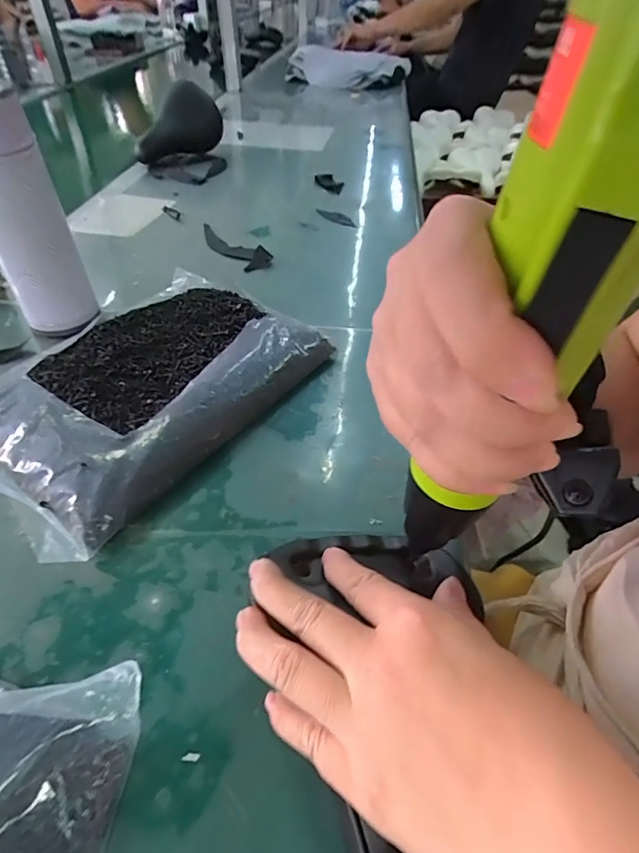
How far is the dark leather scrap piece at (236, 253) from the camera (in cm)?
65.3
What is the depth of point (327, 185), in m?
0.842
